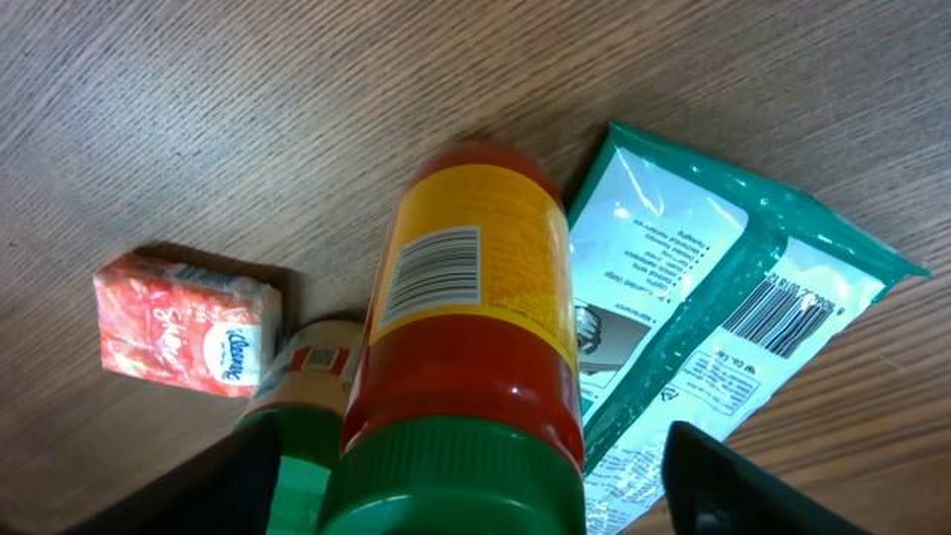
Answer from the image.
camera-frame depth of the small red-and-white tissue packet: 21cm
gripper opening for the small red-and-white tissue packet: 8cm
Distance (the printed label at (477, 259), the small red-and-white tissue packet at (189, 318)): 16cm
